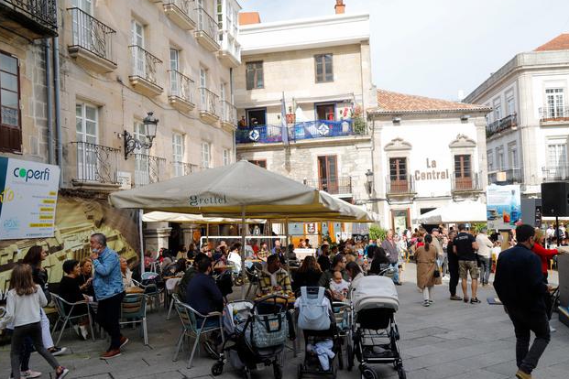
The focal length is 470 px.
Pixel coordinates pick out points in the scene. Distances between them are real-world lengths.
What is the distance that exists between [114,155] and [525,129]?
27588 mm

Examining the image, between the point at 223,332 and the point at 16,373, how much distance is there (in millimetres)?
2448

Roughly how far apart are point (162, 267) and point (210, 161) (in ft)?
29.9

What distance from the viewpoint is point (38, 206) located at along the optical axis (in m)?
9.23

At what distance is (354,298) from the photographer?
230 inches

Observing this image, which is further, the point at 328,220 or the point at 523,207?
the point at 523,207

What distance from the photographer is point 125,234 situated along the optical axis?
1229 cm

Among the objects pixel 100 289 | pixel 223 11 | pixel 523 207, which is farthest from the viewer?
pixel 223 11

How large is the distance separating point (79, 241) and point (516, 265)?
875cm

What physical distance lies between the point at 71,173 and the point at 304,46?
19.4 metres

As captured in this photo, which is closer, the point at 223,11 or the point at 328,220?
the point at 328,220

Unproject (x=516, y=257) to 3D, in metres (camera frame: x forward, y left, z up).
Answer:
(5.11, -2.54, -0.75)

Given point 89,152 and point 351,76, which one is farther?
point 351,76

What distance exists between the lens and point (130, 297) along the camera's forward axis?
760 cm

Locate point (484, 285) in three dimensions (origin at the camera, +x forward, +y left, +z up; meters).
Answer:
(13.83, -5.92, -2.84)

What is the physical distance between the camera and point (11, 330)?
18.4ft

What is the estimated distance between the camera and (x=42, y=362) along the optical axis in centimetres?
670

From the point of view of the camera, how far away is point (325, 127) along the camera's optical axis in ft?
88.7

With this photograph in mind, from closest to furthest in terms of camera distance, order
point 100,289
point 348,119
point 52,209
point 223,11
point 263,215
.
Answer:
point 100,289
point 52,209
point 263,215
point 223,11
point 348,119

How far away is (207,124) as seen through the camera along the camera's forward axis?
64.8ft

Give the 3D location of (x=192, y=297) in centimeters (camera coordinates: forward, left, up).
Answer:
(633, 122, -145)

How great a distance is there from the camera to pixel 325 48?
1093 inches

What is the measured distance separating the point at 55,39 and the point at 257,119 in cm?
1881
